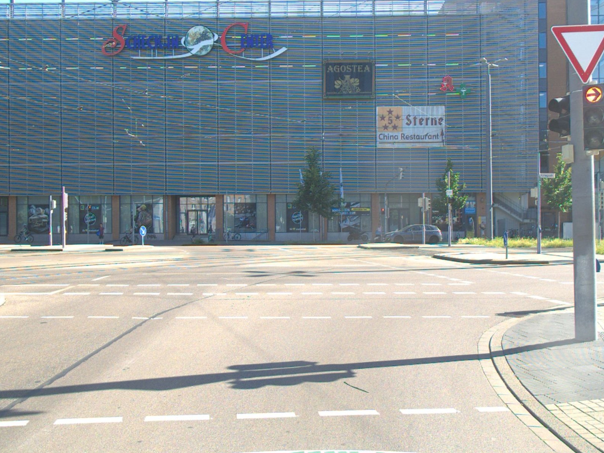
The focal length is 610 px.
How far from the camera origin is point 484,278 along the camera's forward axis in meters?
16.7

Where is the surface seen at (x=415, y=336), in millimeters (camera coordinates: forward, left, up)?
(8536, -1583, -1466)

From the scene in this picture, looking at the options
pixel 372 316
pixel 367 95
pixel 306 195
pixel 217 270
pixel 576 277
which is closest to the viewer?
pixel 372 316

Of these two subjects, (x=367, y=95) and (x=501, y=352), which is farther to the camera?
(x=367, y=95)

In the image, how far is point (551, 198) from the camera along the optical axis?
54905 mm

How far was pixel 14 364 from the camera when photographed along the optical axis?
21.4 ft

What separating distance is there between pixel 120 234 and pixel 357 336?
58.4 m

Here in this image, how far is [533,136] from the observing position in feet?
204

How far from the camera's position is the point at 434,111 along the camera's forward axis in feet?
204

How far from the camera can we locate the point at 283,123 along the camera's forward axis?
62.6 meters

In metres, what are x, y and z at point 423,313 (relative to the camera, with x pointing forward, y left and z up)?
(10.67, -2.11, -1.44)

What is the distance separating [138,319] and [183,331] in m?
1.33

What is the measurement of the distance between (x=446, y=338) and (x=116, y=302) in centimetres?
622

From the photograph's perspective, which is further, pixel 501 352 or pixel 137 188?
pixel 137 188

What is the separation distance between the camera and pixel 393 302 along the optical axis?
11873 mm

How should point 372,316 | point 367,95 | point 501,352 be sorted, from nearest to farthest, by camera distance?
point 501,352 < point 372,316 < point 367,95

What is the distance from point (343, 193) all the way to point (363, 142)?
543 centimetres

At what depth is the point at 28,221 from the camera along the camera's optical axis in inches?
2501

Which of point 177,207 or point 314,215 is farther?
point 177,207

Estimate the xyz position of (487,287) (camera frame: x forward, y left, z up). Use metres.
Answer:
(14.82, -4.49, -1.40)

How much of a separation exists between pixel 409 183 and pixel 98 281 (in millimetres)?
49862

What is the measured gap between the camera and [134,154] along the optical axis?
62.8m

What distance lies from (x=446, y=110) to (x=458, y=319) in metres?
55.0
